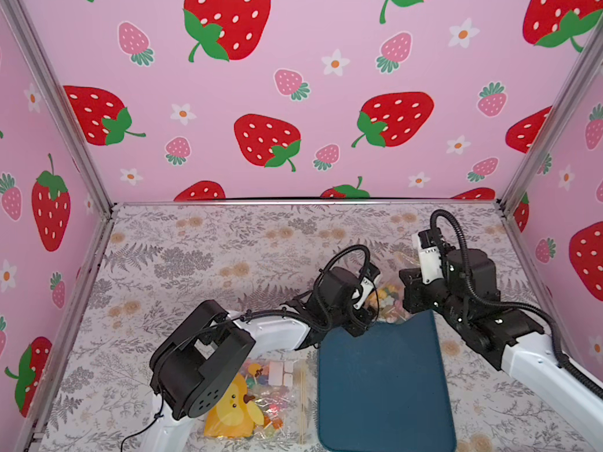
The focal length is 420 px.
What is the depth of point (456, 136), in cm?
111.6
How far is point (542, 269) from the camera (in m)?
1.140
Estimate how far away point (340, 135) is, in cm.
112.1
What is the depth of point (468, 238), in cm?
117.1
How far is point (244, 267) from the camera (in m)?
1.107
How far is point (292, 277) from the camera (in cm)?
108.4
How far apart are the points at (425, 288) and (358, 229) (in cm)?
47.1
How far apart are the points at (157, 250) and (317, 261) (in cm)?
42.9
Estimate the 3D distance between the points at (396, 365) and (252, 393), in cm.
32.0
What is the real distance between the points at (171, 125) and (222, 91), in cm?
16.6
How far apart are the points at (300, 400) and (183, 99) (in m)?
0.752
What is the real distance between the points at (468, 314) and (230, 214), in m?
0.760
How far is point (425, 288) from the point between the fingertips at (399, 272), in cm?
11.0
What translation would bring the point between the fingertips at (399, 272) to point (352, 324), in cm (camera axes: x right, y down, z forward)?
-9.0, 11.0, 2.8
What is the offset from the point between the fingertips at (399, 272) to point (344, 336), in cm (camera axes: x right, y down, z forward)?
-10.5, 13.6, 3.9
